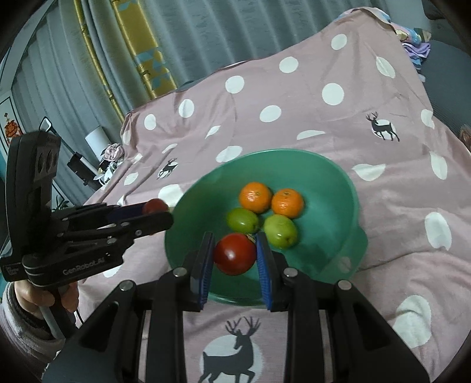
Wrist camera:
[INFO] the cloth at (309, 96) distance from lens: 45cm
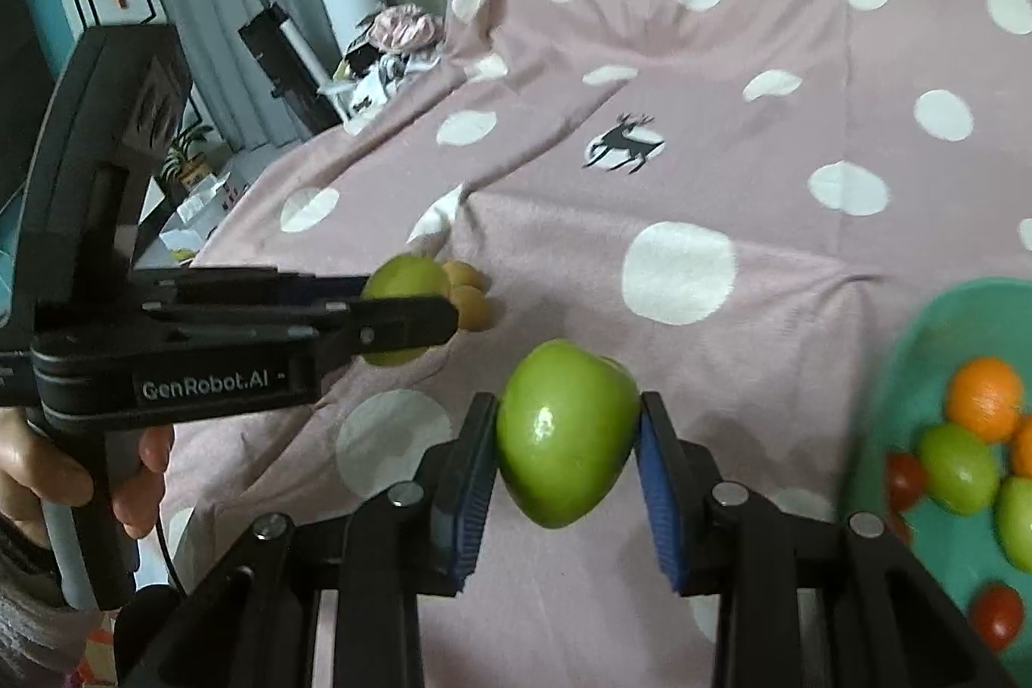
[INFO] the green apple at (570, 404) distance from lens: 10cm
